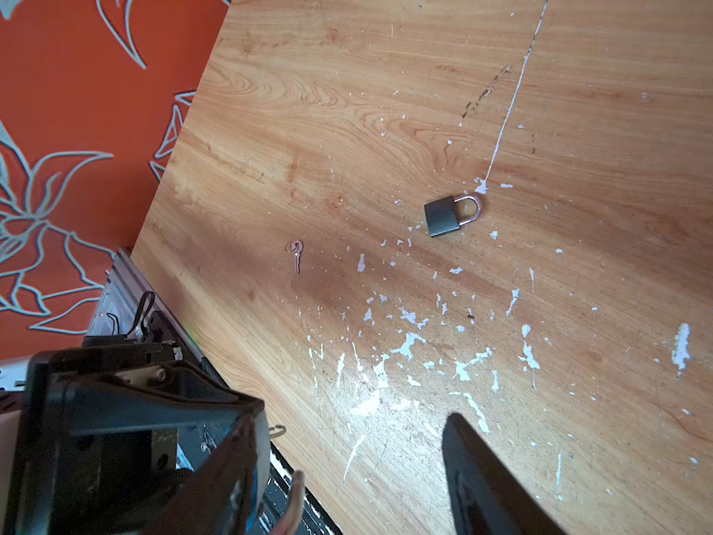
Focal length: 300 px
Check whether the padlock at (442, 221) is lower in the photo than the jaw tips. no
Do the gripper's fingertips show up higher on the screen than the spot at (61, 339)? no
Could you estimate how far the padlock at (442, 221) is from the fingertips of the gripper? 0.225 m
